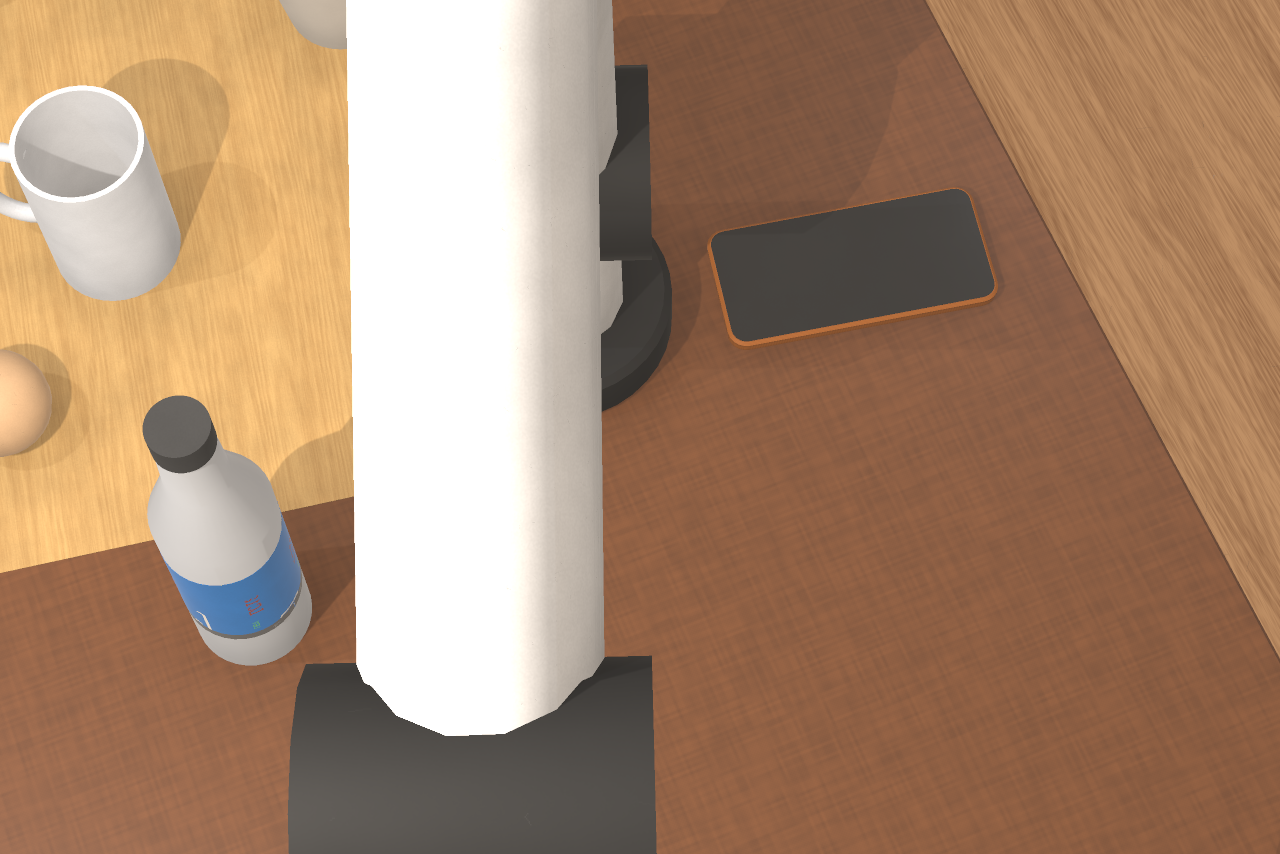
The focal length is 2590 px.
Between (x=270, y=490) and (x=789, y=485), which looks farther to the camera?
(x=789, y=485)

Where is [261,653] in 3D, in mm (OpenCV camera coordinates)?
(-192, 115, 1317)

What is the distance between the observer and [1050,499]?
4.475ft

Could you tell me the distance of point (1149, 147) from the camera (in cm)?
249.8

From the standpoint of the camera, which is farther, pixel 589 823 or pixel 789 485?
pixel 789 485

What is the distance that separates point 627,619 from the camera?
1.339 metres

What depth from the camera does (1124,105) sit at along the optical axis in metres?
2.518

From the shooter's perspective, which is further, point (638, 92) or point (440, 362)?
point (638, 92)

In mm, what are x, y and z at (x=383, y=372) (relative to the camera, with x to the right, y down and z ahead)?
(-72, -15, 732)

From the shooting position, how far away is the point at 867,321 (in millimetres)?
1400

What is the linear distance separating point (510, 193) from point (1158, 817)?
0.692 m

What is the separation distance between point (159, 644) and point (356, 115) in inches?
25.69

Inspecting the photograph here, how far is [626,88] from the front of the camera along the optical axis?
4.014 ft

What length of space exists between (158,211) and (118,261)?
34 millimetres

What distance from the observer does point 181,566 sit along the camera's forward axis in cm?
121.2

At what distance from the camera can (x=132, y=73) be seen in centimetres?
147.8

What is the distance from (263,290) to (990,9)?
1316 mm

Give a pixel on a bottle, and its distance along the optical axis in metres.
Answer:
(223, 538), 1.193 metres
